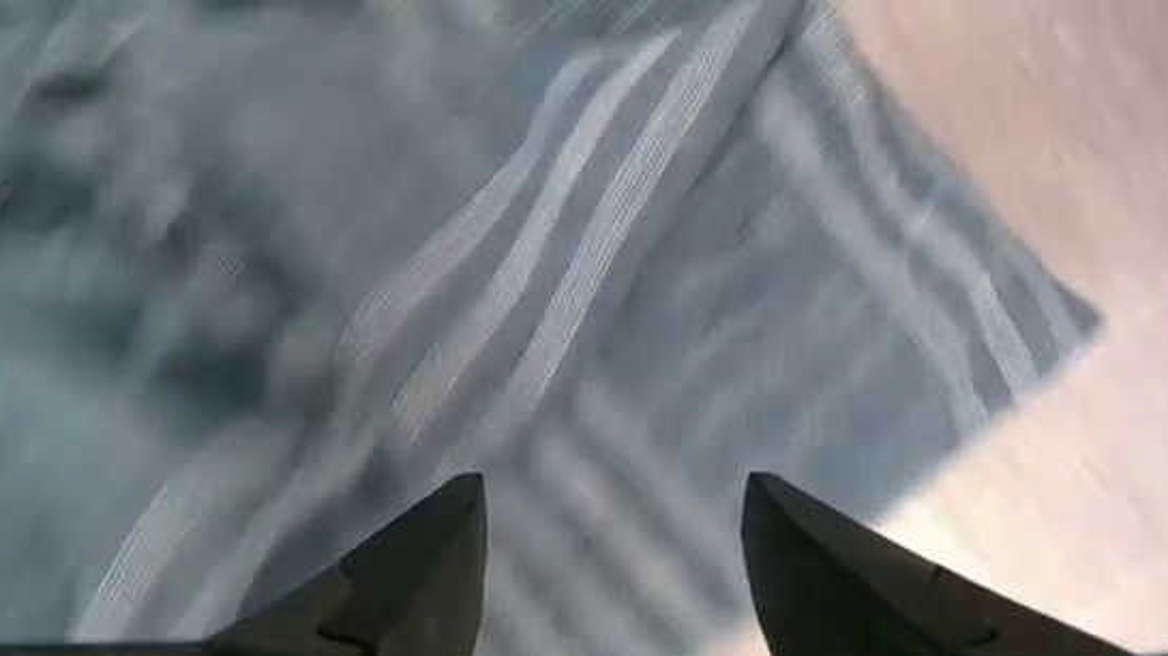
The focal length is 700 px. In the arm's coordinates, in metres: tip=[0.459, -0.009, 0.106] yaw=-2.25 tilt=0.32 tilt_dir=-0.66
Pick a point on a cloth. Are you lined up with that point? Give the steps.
Cloth: at (309, 256)
Going straight down, the gripper lands at: (588, 444)
Gap right in the picture ≈ -0.072 m
Gap up in the picture ≈ 0.050 m
Picture right, in the arm's axes = (cos(yaw), sin(yaw)) = (cos(-2.25), sin(-2.25)) = (-0.628, -0.778)
Picture up, in the arm's axes = (-sin(yaw), cos(yaw)) = (0.778, -0.628)
Move = gap right · picture right + gap up · picture up = -0.072 · (-0.628, -0.778) + 0.050 · (0.778, -0.628) = (0.084, 0.025) m
New position = tip + move = (0.459, -0.009) + (0.084, 0.025) = (0.543, 0.016) m
Length of the move = √(0.084² + 0.025²) = 0.088 m
Lined up (within 0.02 m)? 0.088 ≥ 0.02, so no
